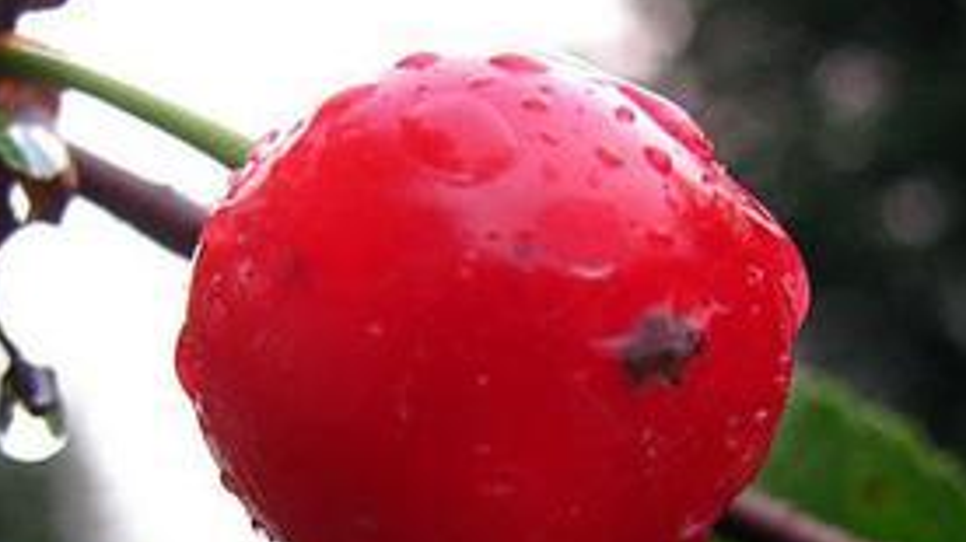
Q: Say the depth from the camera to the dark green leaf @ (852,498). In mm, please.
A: 157
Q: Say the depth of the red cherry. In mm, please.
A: 108
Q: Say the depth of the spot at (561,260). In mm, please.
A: 109
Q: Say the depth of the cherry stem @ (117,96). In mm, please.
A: 115
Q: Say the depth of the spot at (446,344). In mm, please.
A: 108
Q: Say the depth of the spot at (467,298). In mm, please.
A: 108
